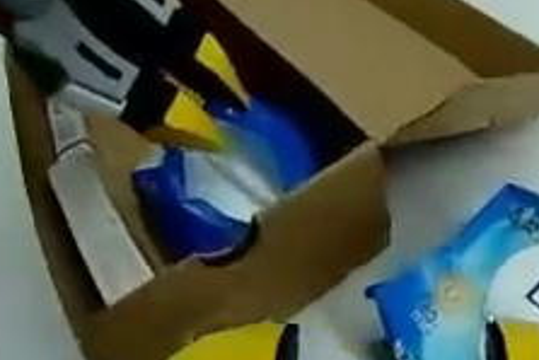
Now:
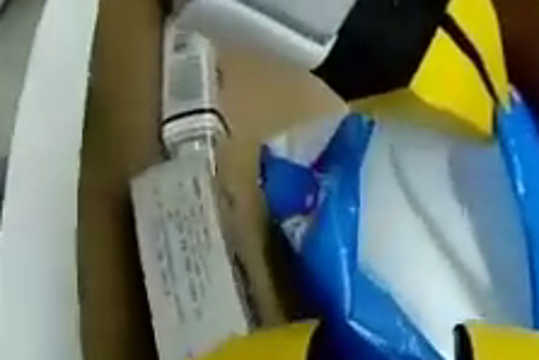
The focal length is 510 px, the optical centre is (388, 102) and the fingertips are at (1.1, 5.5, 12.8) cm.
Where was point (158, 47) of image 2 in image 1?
[44, 114]
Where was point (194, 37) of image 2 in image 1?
[64, 107]
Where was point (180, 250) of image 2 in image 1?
[84, 204]
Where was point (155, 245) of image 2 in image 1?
[69, 197]
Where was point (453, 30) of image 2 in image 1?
[191, 78]
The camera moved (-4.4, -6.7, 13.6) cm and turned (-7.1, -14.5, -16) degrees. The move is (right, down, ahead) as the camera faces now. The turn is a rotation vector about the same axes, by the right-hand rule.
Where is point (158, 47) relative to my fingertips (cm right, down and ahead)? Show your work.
Same point in image 1: (44, 114)
Lens distortion: too large to triangulate
Depth by eye ≈ 24.4 cm
Right of the camera ≈ -11.9 cm
Down from the camera ≈ -2.9 cm
Offset = (right, down, depth) - fingertips = (-11.9, -2.9, 24.4) - (1.1, 5.5, 12.8) = (-13.0, -8.4, 11.6) cm
Would the fingertips close on that exact spot? no
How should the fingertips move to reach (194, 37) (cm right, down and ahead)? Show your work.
Same point in image 1: (64, 107)
Lens distortion: too large to triangulate
Depth by eye ≈ 24.5 cm
Right of the camera ≈ -9.9 cm
Down from the camera ≈ -3.3 cm
Offset = (right, down, depth) - fingertips = (-9.9, -3.3, 24.5) - (1.1, 5.5, 12.8) = (-11.0, -8.8, 11.7) cm
Would the fingertips close on that exact spot? no
